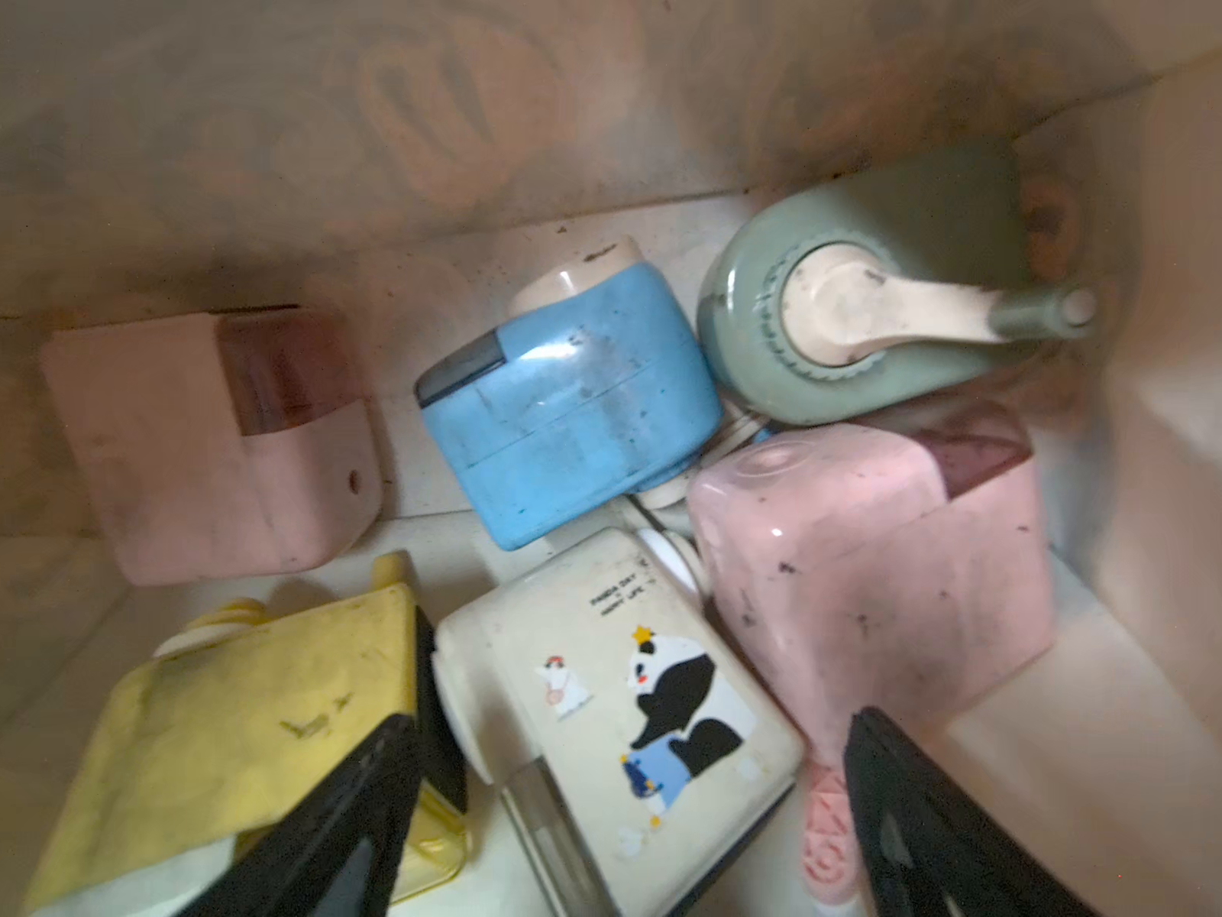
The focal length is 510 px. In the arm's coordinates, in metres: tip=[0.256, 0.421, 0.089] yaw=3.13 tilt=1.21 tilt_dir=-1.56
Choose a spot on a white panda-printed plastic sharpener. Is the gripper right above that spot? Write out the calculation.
White panda-printed plastic sharpener: pixel (638, 753)
Spot straight below the gripper: (649, 793)
Error right in the picture ~ -0.003 m
Error up in the picture ~ 0.008 m
Picture right, in the arm's axes = (cos(yaw), sin(yaw)) = (cos(3.13), sin(3.13)) = (-1.000, 0.012)
Picture up, in the arm's axes = (-sin(yaw), cos(yaw)) = (-0.012, -1.000)
Move = error right * picture right + error up * picture up = -0.003 * (-1.000, 0.012) + 0.008 * (-0.012, -1.000) = (0.003, -0.008) m
Goal = tip + move = (0.256, 0.421) + (0.003, -0.008) = (0.259, 0.413) m
Distance to move = sqrt(0.003**2 + (-0.008)**2) = 0.009 m
Lined up (within 0.02 m)? 0.009 < 0.02, so yes
